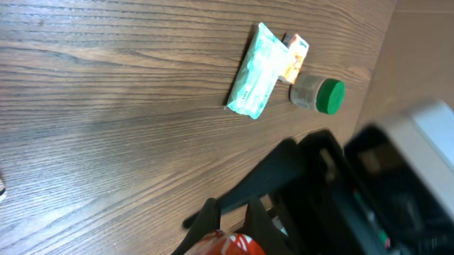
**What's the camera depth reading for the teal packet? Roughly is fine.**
I'd say 34 cm.

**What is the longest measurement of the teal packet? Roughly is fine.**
Around 13 cm, longest side.

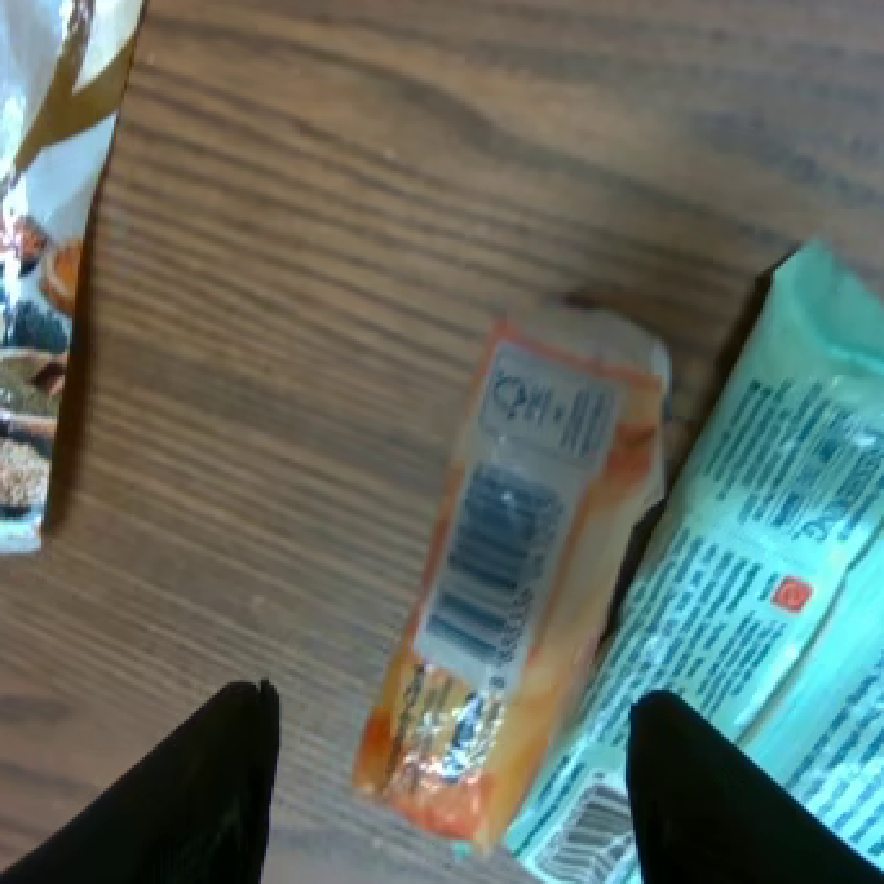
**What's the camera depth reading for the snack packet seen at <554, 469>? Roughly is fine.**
I'd say 11 cm.

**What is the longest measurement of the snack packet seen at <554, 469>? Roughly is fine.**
Around 8 cm, longest side.

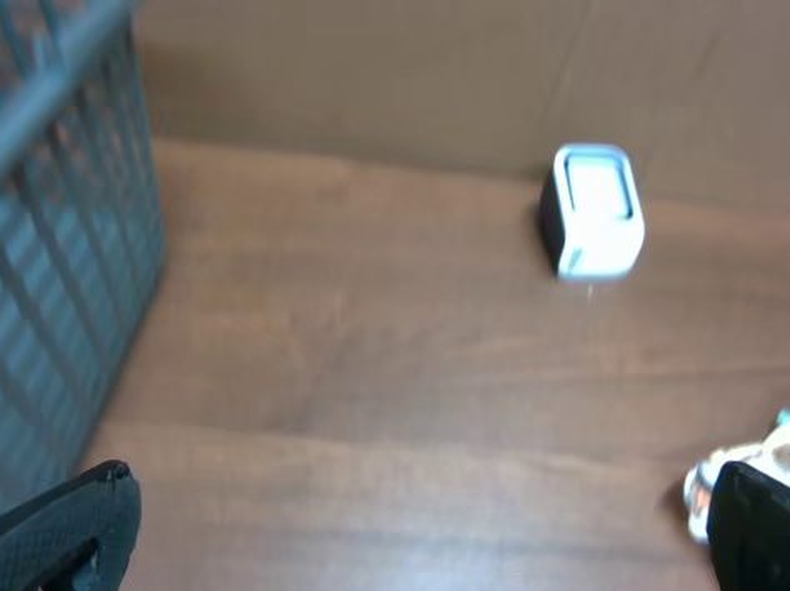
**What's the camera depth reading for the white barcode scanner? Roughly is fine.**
I'd say 57 cm.

